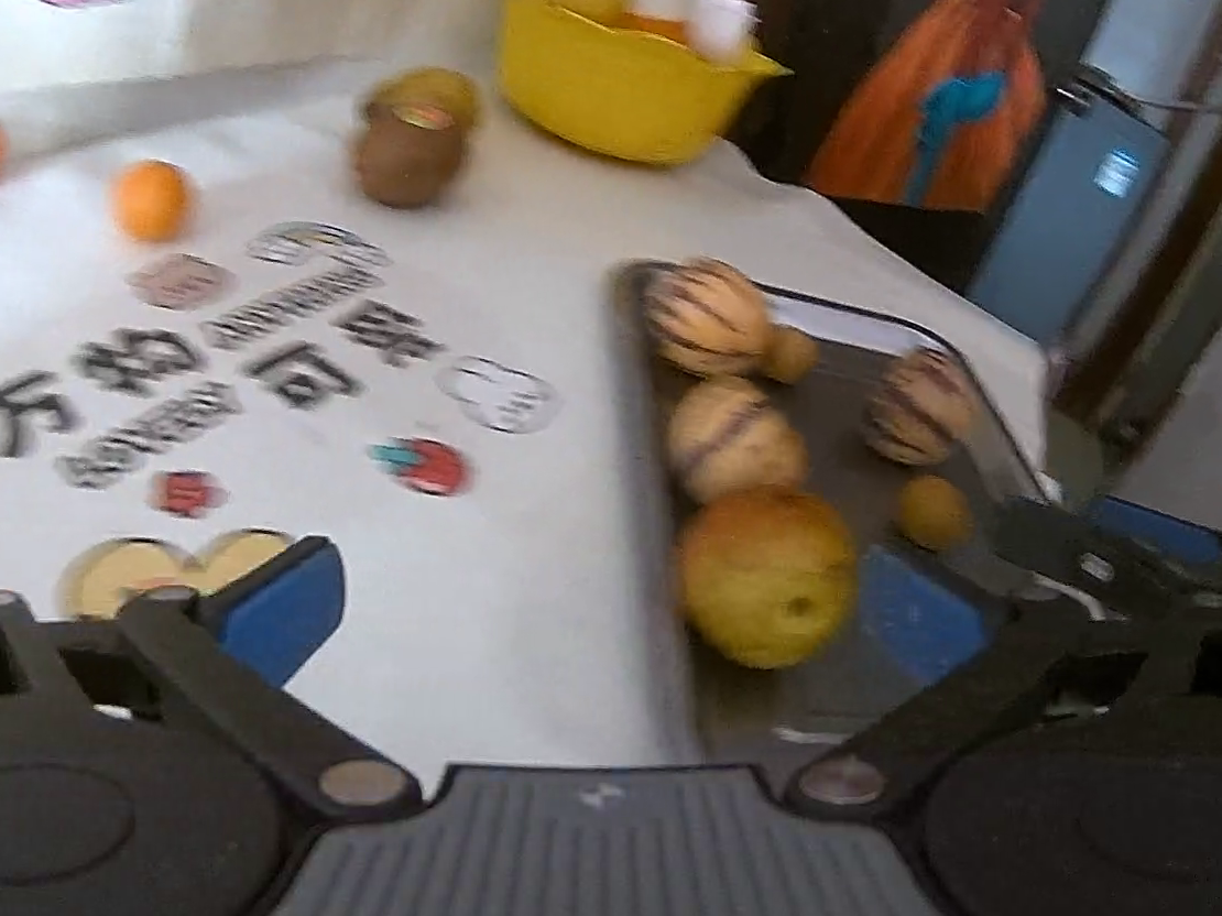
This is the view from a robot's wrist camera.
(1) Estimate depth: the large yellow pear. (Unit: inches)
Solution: About 8.0 inches.
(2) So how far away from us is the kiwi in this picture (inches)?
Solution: About 14.7 inches.
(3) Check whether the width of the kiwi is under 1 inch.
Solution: No.
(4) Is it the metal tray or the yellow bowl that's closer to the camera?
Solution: The metal tray.
